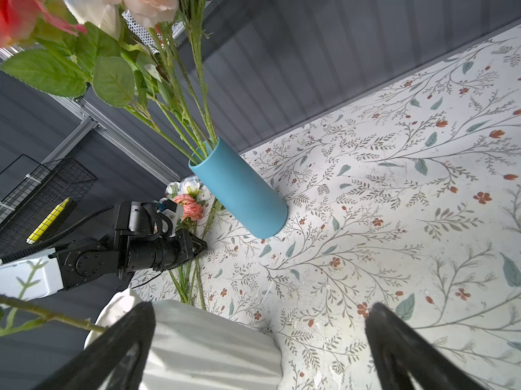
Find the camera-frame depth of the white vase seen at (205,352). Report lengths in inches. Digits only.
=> 8.9
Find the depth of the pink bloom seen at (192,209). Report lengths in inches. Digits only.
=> 26.3
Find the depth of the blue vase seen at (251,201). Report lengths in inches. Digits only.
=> 15.8
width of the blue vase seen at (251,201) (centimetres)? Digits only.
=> 8.3
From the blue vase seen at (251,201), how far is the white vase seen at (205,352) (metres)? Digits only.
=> 0.228
